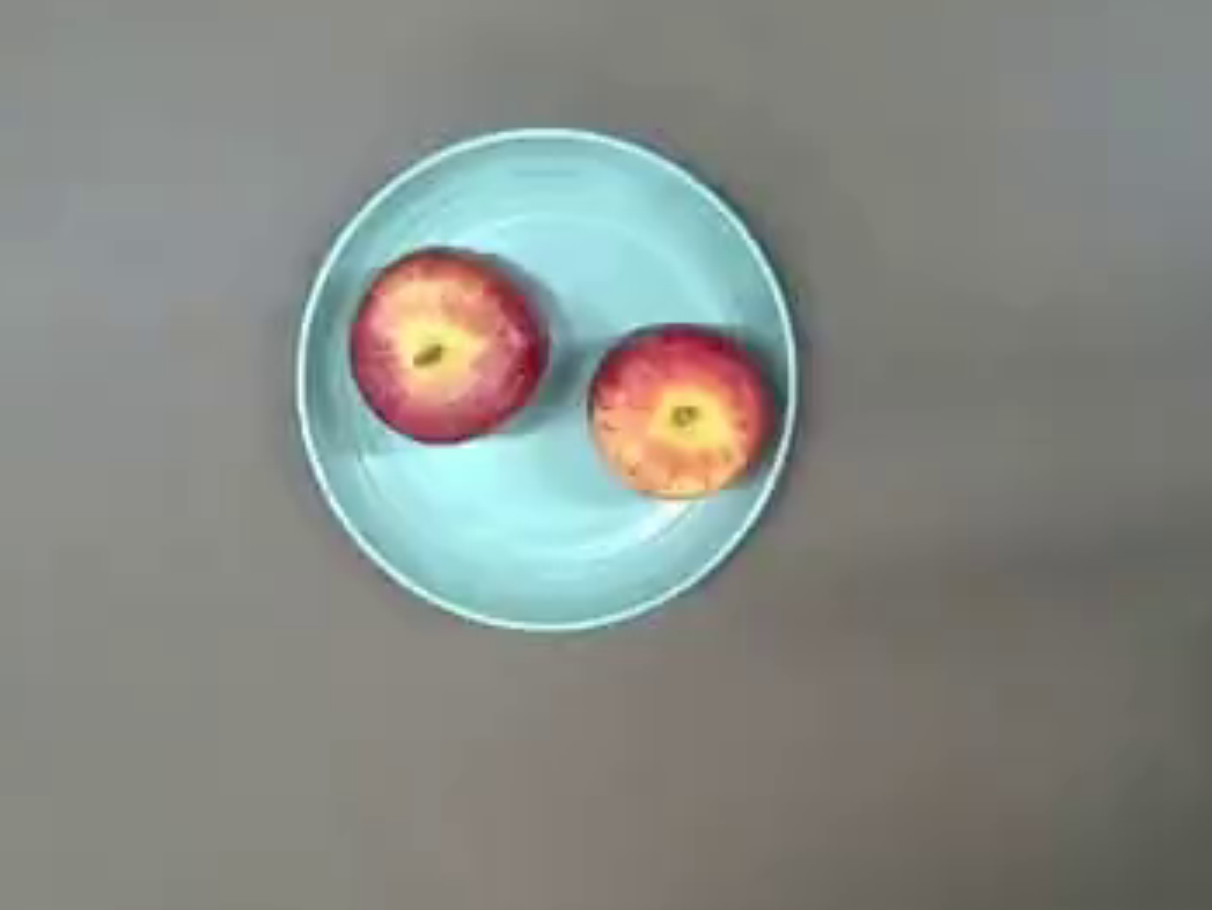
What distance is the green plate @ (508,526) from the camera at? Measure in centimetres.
56.4 cm.
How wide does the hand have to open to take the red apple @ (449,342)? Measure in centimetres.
6.9 cm.
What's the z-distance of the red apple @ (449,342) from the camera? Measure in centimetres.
49.1 cm.
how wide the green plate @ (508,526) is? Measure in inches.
7.9 in.
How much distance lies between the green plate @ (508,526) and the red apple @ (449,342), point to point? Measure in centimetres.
10.1 cm.
